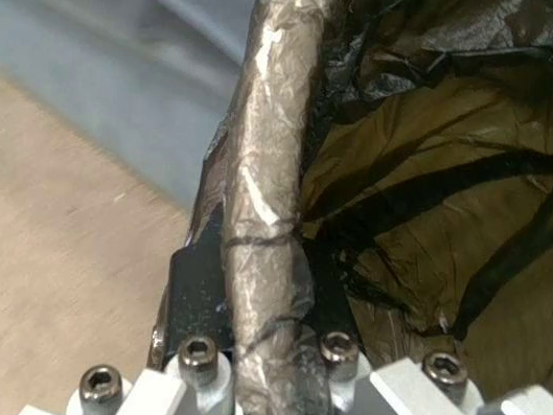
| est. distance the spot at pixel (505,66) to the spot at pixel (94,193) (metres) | 0.516 |
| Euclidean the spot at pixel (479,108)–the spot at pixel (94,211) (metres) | 0.492 |
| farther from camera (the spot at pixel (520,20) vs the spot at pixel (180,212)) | spot at pixel (180,212) |
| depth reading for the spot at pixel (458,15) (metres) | 0.173 |
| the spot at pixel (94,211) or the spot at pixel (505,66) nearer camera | spot at pixel (505,66) |
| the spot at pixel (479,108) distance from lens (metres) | 0.195 |
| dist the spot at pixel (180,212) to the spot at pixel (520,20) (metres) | 0.472 |
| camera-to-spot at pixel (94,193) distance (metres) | 0.604 |
